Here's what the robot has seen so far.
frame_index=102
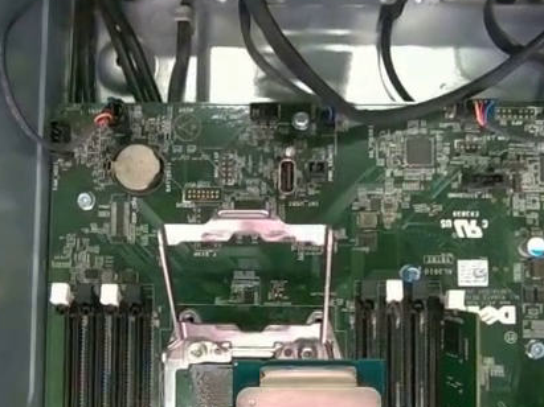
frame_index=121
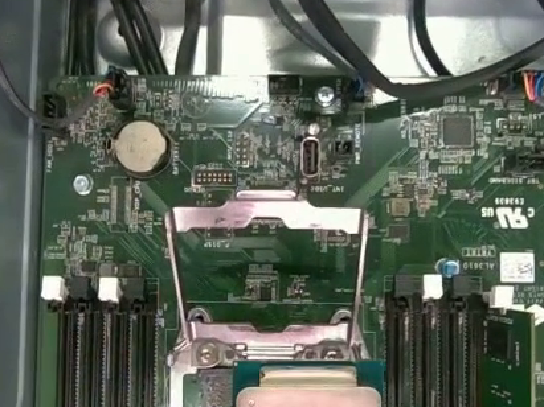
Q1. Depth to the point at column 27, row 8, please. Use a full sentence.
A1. In camera coordinates, the point at column 27, row 8 has a depth of 20.1 cm.

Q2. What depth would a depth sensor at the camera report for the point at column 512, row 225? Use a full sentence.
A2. The camera is separated from the point at column 512, row 225 by 20.0 cm.

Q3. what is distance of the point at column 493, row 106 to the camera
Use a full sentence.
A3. The estimated depth of the point at column 493, row 106 from the camera is 20.6 cm.

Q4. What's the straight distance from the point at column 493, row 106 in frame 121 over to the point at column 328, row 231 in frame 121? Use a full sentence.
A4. In the real scene, the point at column 493, row 106 in frame 121 and the point at column 328, row 231 in frame 121 are separated by 8.1 cm, point to point.

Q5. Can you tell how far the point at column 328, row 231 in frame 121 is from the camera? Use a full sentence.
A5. Relative to the camera, the point at column 328, row 231 in frame 121 sits at a depth of 20.3 cm.

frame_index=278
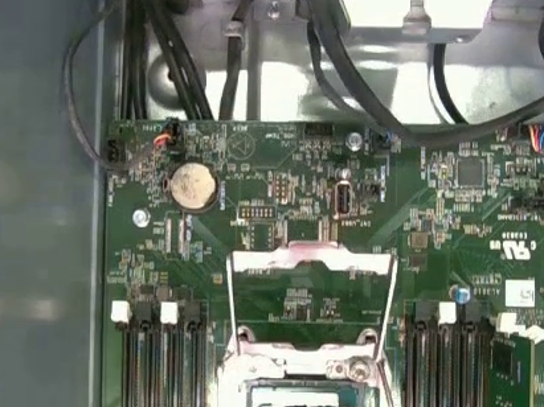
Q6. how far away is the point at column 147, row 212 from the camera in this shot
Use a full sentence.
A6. As far as I can tell, the point at column 147, row 212 is 23.5 cm from the camera.

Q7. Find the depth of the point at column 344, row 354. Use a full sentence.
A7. The distance from the camera to the point at column 344, row 354 is 22.2 cm.

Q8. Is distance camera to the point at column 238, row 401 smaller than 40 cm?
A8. Yep

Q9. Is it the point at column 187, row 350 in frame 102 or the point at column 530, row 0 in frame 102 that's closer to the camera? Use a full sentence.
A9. Checking the point at column 187, row 350 in frame 102 against the point at column 530, row 0 in frame 102, the one with less depth is the point at column 187, row 350 in frame 102.

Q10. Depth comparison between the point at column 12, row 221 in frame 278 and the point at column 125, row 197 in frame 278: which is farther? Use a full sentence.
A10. When the point at column 12, row 221 in frame 278 and the point at column 125, row 197 in frame 278 are compared by camera distance, the farther is the point at column 125, row 197 in frame 278.

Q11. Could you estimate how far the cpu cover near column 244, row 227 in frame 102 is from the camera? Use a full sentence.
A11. Measured from the camera, the cpu cover near column 244, row 227 in frame 102 is 22.9 cm away.

